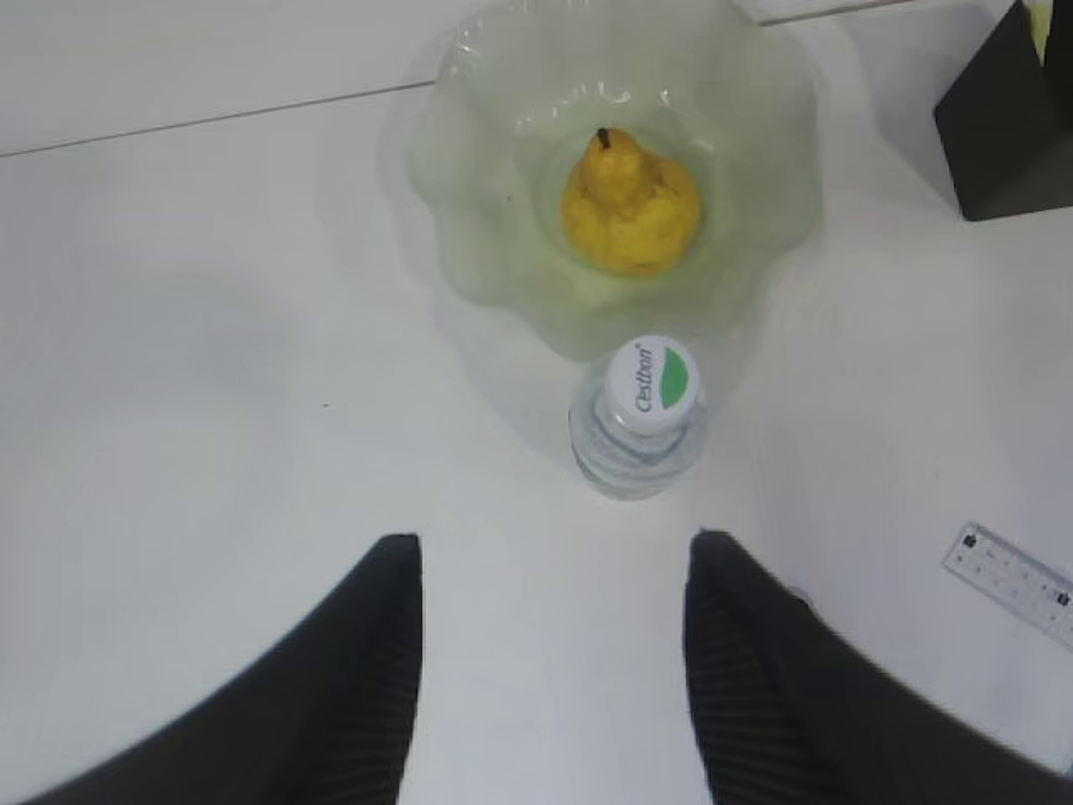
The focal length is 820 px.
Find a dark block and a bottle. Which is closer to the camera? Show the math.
Dark block: pixel (1003, 121), depth ≈ 41.4 cm
Bottle: pixel (639, 415), depth ≈ 27.9 cm
Depths: 27.9 < 41.4
Closer to the camera: bottle
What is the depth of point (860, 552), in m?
0.432
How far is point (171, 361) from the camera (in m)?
0.482
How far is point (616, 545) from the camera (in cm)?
44.1
